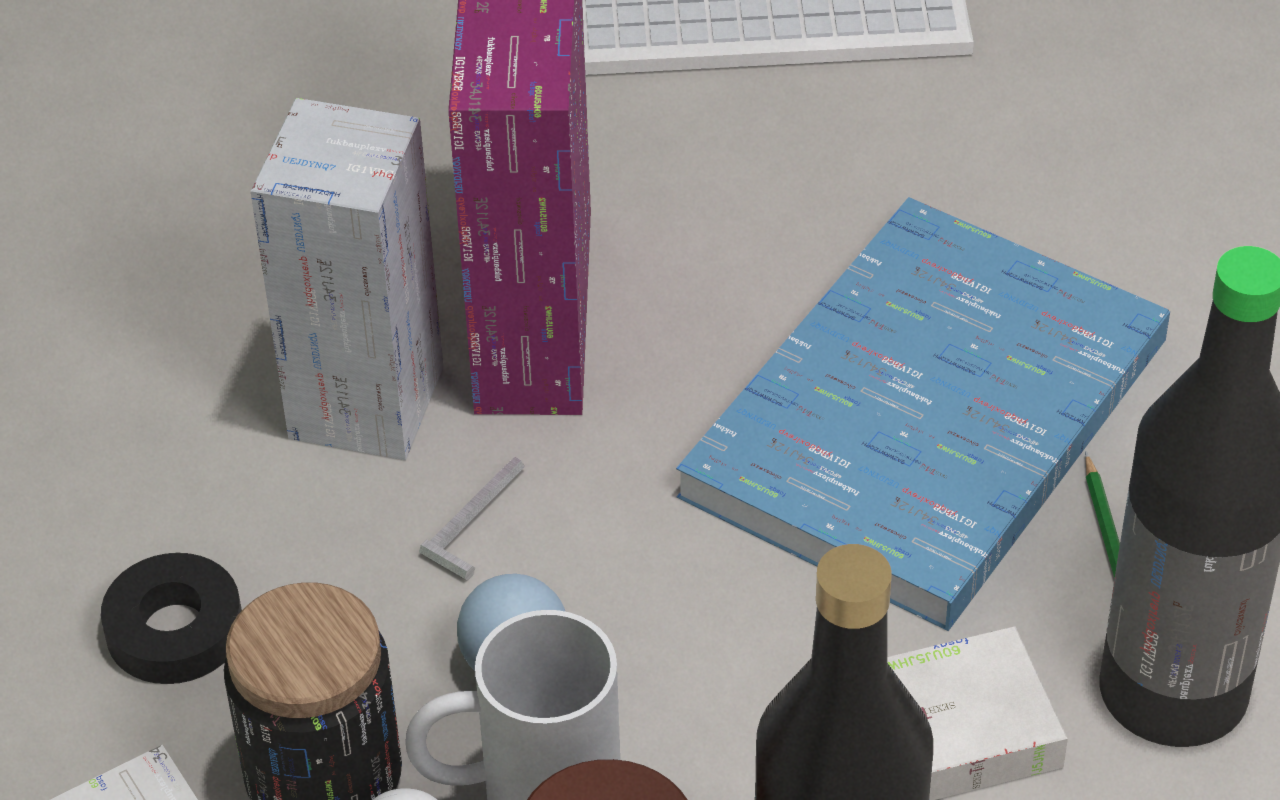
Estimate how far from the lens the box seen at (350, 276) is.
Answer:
~1.57 metres
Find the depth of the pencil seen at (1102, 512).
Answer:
~1.63 metres
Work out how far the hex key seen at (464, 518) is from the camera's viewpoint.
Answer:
~1.64 metres
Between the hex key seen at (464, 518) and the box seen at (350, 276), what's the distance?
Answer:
~0.15 metres
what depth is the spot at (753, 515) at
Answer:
~1.63 metres
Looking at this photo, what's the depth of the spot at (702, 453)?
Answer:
~1.64 metres
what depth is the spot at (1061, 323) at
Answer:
~1.70 metres
